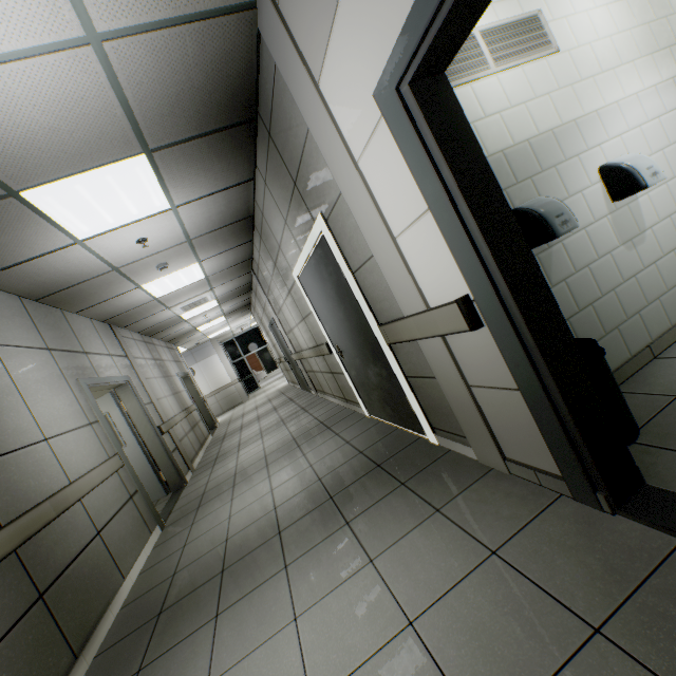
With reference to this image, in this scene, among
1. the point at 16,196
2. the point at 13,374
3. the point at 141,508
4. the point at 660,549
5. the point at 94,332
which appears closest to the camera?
the point at 660,549

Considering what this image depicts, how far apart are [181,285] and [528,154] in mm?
5869

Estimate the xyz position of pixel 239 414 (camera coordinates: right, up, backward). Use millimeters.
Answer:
(-3568, -2767, -12211)

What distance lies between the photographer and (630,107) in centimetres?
271

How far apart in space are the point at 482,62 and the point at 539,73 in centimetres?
50

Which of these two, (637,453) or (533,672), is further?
(637,453)

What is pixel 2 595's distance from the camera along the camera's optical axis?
2.06 metres

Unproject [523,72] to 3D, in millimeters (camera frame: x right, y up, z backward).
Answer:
(1345, 1928, -2453)

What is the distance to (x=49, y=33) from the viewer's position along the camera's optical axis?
1709 mm

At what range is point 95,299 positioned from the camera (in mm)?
5051

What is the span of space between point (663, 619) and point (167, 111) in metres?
3.75

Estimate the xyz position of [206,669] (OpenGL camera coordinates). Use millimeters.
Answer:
(-704, -1774, -1811)

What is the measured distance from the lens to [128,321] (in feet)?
22.5

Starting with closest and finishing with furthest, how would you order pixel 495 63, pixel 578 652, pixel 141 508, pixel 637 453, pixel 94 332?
pixel 578 652
pixel 637 453
pixel 495 63
pixel 141 508
pixel 94 332

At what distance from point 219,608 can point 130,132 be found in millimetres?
3427

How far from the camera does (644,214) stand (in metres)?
2.64

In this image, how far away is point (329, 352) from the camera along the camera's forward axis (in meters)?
4.73

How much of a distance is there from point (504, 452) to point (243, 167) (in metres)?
3.66

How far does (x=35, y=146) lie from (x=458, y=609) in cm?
360

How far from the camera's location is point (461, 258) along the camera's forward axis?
5.17 ft

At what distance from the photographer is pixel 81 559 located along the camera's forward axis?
9.21 feet

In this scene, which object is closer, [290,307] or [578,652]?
[578,652]

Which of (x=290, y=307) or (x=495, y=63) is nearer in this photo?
(x=495, y=63)
